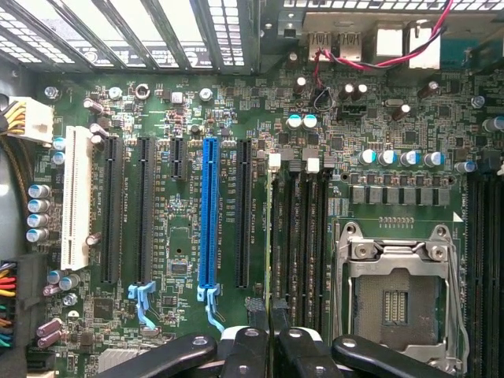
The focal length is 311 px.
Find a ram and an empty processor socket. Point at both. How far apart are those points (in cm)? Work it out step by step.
Ram: at (271, 237), depth ≈ 19.2 cm
Empty processor socket: at (393, 303), depth ≈ 18.9 cm
Gap in the image plane ≈ 8.5 cm
Depth gap = 19.2 - 18.9 = 0.3 cm
Straight-line distance = √(gap in the image plane² + depth gap²) = √(8.5² + 0.3²) = 8.5 cm
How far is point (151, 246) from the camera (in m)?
0.195
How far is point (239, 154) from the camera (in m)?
0.192
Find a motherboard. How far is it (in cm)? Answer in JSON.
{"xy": [182, 260], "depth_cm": 19.5}
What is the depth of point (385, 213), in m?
0.193
